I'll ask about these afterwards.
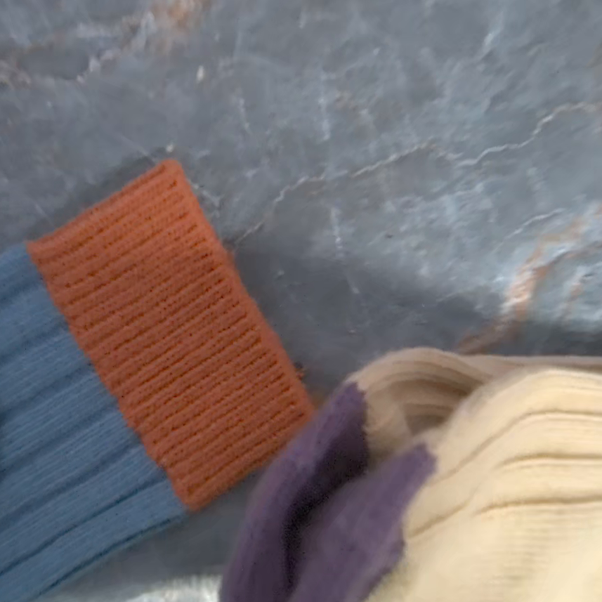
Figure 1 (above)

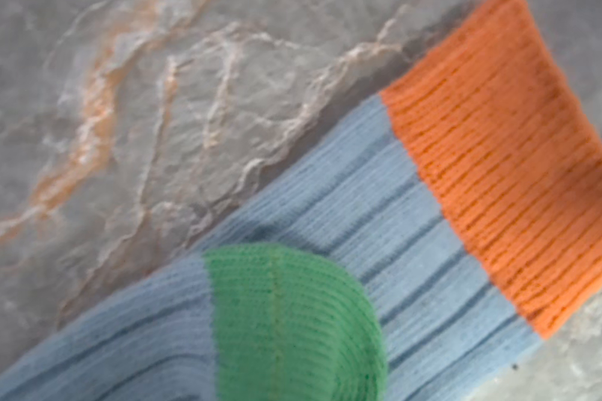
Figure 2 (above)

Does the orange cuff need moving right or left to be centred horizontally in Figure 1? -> Right.
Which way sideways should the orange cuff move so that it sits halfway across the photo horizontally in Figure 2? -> Left.
